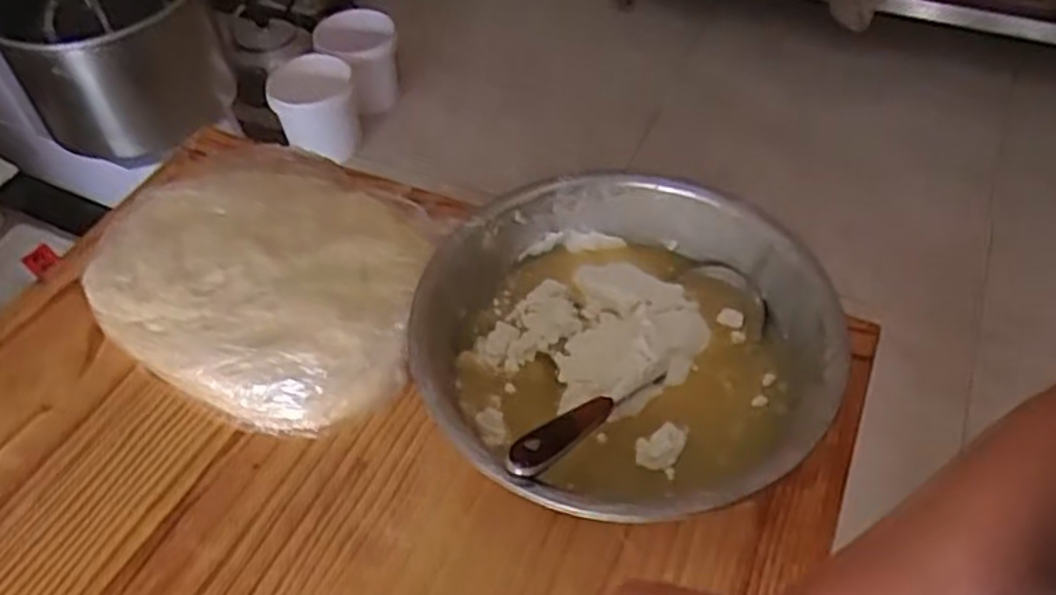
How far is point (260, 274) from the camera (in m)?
0.76
